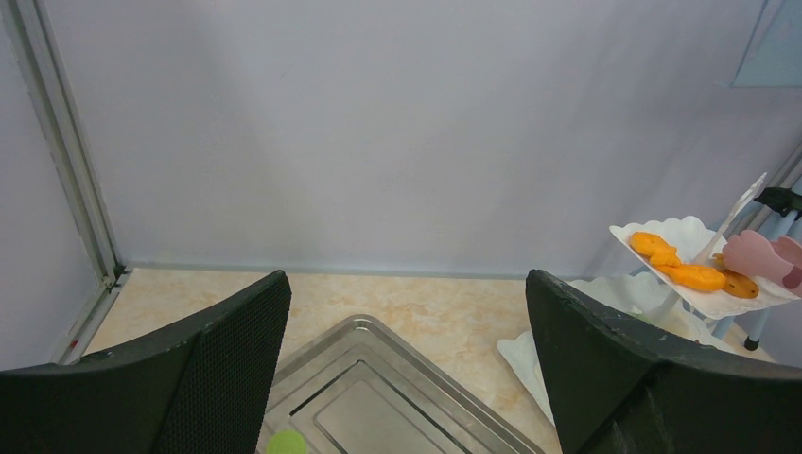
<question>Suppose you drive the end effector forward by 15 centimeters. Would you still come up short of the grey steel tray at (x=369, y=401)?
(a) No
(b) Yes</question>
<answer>a</answer>
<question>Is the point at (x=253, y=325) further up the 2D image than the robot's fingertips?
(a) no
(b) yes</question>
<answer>a</answer>
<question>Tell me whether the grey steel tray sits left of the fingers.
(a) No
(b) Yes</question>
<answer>b</answer>
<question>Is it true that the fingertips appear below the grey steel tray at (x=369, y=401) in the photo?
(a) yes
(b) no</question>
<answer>b</answer>
